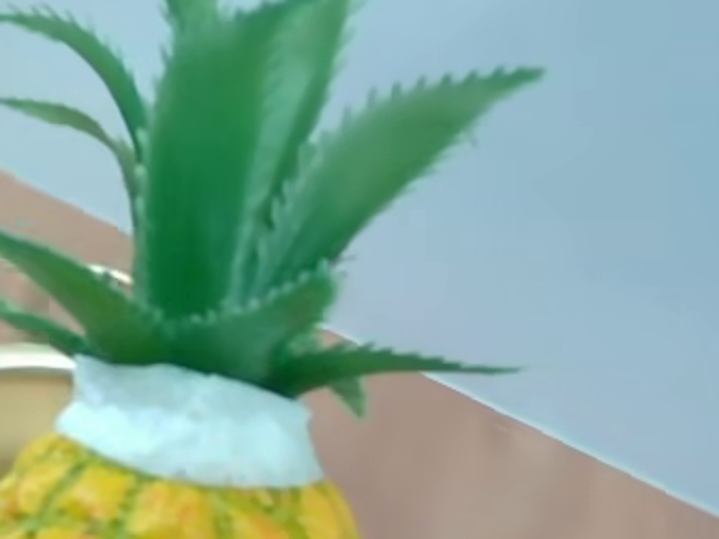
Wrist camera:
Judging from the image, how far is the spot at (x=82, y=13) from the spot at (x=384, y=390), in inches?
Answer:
8.7
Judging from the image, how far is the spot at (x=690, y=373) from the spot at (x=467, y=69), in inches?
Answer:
6.0
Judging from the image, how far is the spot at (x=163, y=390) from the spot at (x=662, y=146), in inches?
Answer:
9.6
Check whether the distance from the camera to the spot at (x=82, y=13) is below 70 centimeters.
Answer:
Yes.
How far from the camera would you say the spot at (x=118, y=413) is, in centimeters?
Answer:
9.9
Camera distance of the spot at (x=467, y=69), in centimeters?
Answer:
31.2
